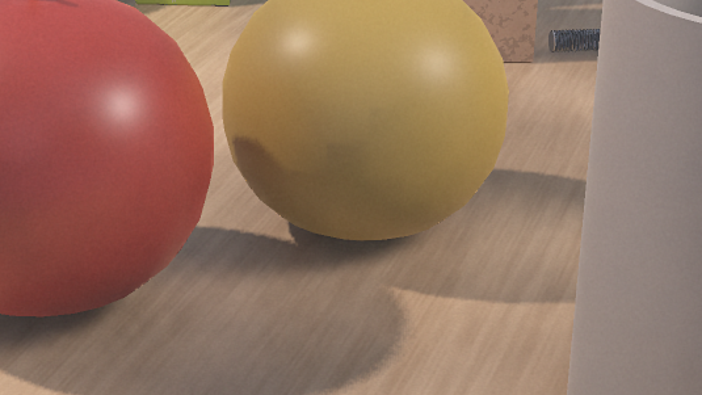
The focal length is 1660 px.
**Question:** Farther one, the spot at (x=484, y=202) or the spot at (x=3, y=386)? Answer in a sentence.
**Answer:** My answer is the spot at (x=484, y=202).

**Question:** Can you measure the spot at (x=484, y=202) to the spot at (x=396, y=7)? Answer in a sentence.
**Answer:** That's roughly 0.079 metres.

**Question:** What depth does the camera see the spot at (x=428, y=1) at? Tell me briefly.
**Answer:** About 0.421 metres from the camera.

